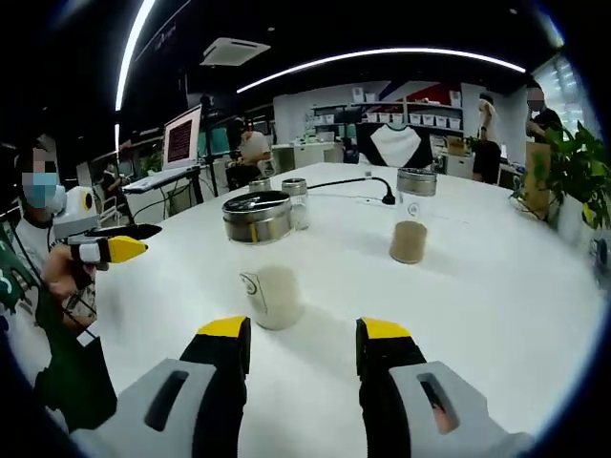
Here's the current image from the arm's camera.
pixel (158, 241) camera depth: 0.38 meters
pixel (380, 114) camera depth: 4.02 meters
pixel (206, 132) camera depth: 1.55 meters
